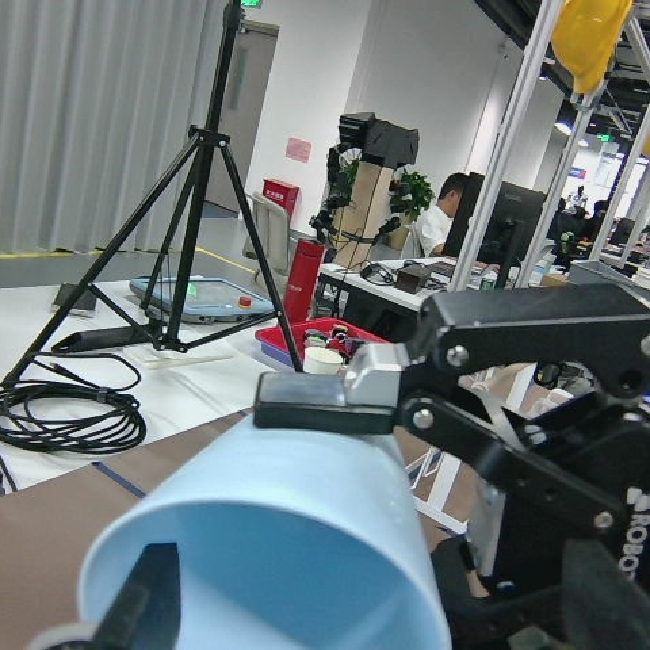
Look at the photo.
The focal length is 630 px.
**Question:** Verify: TCP axis passes within 0.95 centimeters of the pale blue cup seen at 294,528.
**Answer:** no

**Question:** Along the approach axis only, how far from the fingertips to the pale blue cup seen at 294,528?
**Answer:** 2.0 centimeters

